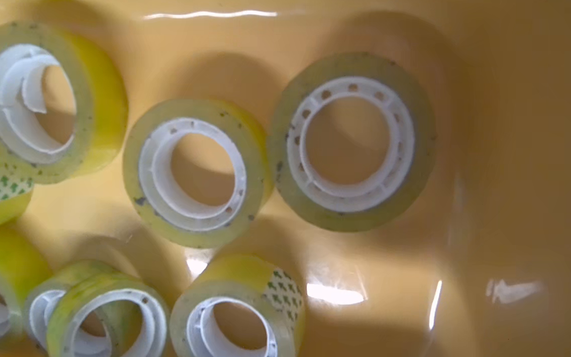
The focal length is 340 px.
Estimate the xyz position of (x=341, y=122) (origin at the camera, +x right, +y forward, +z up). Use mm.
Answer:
(17, 110, 16)

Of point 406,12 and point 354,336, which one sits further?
point 354,336

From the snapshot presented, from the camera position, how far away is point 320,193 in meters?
0.101

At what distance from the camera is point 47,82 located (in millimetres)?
121

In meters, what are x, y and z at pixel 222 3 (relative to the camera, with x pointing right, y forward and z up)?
(-0.020, 0.110, 0.050)

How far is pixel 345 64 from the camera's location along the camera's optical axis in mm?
94

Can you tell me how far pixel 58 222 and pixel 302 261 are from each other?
10.2cm

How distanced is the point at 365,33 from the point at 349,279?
0.075 m

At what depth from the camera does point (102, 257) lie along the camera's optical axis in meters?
0.135

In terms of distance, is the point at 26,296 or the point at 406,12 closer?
the point at 406,12

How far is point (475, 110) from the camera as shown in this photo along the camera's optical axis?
102 mm

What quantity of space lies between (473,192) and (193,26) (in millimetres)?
100

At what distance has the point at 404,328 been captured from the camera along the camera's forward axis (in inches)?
4.71

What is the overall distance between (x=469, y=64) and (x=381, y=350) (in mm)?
93

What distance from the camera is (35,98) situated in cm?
12.0

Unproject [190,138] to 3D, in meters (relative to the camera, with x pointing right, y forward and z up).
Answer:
(-0.032, 0.114, 0.012)

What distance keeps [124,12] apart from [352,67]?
3.07 inches

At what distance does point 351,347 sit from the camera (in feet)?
0.409

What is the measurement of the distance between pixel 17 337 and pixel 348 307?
5.24 inches

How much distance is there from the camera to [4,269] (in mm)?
124
